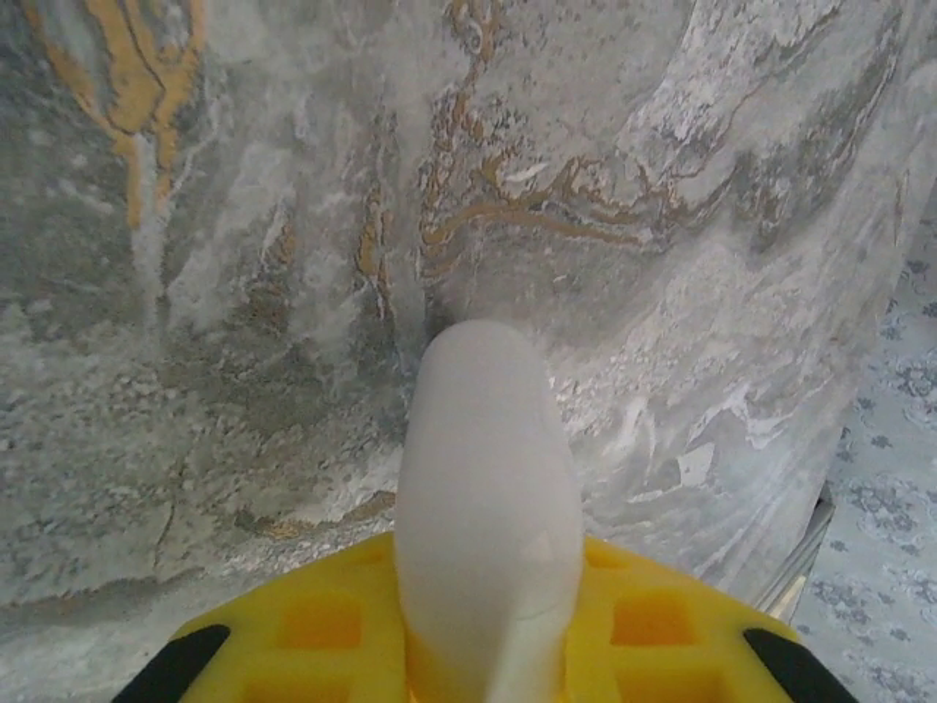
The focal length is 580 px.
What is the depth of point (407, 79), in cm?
8.9
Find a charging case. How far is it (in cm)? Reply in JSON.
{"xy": [483, 498], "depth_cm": 6.2}
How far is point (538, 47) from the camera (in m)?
0.103
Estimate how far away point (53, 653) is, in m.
0.084
